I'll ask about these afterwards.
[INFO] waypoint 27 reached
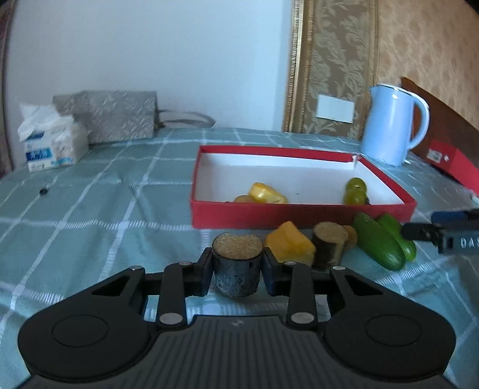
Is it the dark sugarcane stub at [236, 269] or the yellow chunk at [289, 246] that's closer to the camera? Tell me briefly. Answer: The dark sugarcane stub, I think.
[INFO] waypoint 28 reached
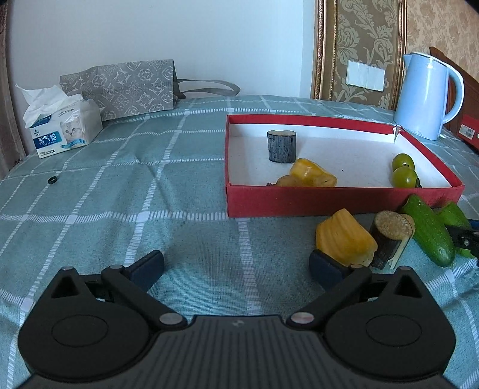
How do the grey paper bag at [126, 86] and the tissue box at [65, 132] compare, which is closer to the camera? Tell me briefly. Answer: The tissue box, it seems.
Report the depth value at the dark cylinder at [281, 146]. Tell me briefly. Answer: About 9.8 inches.
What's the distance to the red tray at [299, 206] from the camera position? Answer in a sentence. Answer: It's roughly 7.2 inches from the lens.
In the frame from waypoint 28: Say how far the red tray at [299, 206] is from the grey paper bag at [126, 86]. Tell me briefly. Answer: Straight line: 17.4 inches.
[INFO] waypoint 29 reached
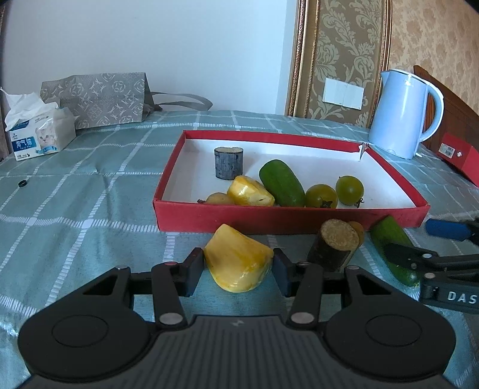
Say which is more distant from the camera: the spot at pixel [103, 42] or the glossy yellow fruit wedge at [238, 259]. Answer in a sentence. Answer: I think the spot at pixel [103, 42].
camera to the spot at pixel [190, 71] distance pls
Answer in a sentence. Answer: It's 25.9 inches away.
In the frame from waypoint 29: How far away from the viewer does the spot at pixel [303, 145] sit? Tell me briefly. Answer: Close to 13.7 inches.
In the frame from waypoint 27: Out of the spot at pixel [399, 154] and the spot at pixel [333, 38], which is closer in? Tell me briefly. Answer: Looks like the spot at pixel [399, 154].
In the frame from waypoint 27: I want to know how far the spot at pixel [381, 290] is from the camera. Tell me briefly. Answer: Roughly 2.7 inches.
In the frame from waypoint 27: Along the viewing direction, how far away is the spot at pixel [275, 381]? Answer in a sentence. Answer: The spot at pixel [275, 381] sits about 1.5 inches away.
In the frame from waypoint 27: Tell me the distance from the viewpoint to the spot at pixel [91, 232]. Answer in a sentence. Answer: Its depth is about 7.9 inches.
